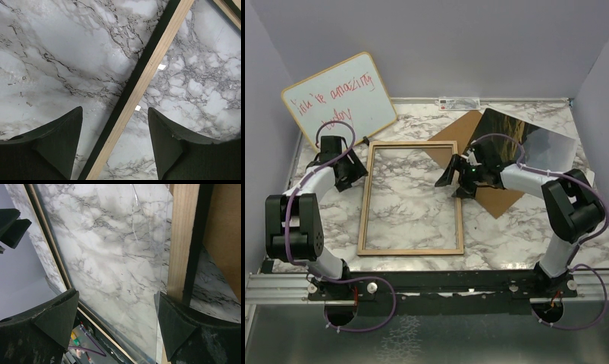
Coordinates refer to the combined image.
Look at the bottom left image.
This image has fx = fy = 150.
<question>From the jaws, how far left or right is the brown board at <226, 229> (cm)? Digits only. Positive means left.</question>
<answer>-7.4</answer>
